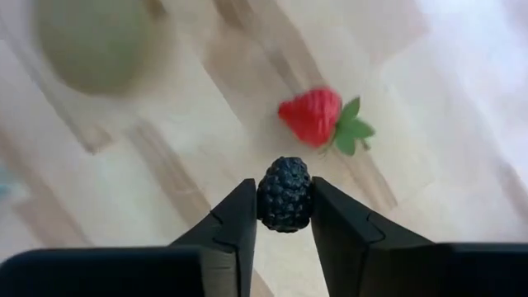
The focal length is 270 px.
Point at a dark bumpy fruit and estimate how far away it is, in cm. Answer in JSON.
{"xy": [283, 192], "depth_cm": 9.3}
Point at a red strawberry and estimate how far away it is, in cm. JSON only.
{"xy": [308, 114], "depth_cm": 14.0}
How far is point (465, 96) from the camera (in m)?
0.17
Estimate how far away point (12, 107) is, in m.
0.16
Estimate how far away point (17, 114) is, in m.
0.16
